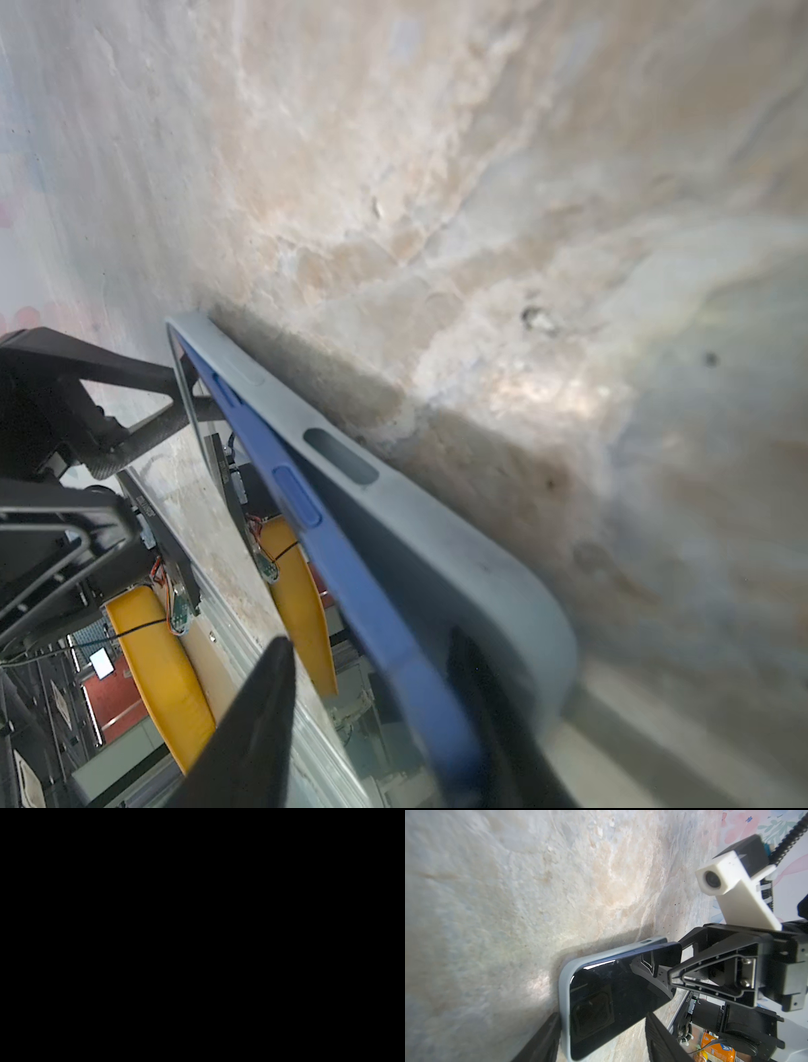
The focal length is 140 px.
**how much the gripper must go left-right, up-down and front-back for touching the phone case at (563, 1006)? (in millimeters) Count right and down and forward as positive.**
[-24, -12, 1]

